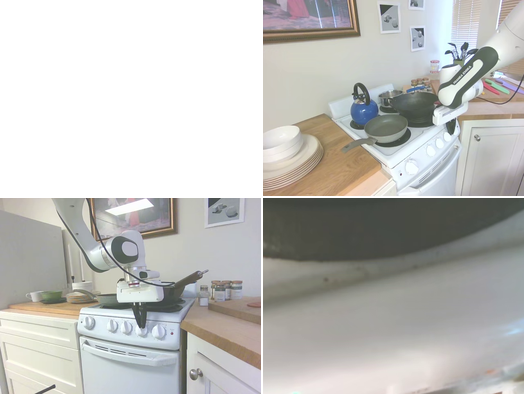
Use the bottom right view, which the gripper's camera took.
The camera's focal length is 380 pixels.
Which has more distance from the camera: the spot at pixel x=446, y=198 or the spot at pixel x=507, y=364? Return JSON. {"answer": "spot at pixel x=507, y=364"}
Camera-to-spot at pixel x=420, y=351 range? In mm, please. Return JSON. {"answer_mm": 103}
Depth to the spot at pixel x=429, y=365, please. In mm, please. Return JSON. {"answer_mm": 109}
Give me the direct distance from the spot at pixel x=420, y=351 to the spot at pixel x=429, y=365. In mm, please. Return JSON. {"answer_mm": 8}
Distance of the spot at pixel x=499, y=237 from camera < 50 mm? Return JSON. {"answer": false}
